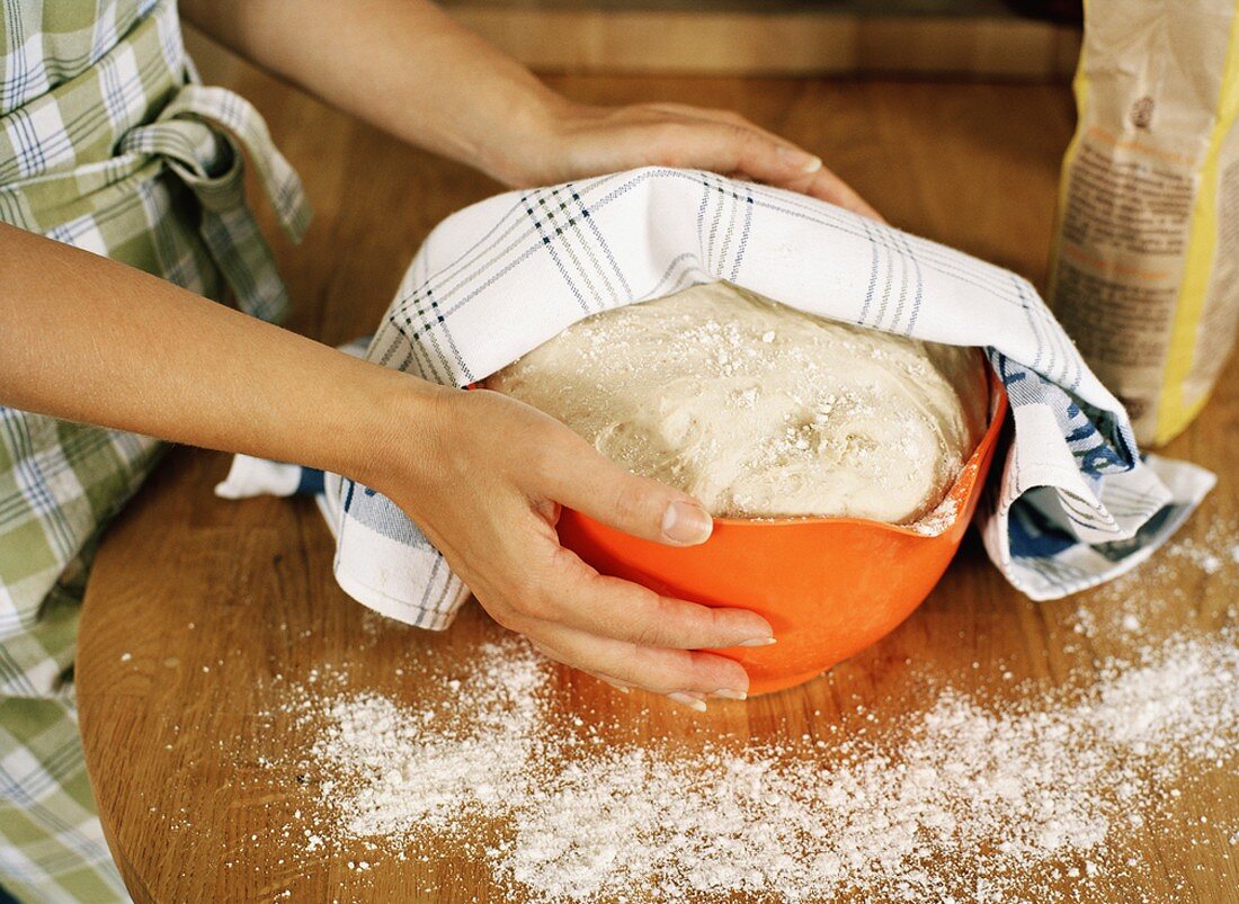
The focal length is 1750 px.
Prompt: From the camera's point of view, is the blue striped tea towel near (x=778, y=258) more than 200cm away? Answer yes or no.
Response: No.

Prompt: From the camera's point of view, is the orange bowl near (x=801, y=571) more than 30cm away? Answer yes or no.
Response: Yes.

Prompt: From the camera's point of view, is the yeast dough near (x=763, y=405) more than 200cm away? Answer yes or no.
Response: No.

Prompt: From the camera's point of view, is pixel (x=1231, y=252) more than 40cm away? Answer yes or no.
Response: Yes.

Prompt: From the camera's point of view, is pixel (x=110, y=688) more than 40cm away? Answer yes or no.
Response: Yes.

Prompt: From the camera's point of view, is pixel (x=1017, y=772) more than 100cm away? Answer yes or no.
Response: No.

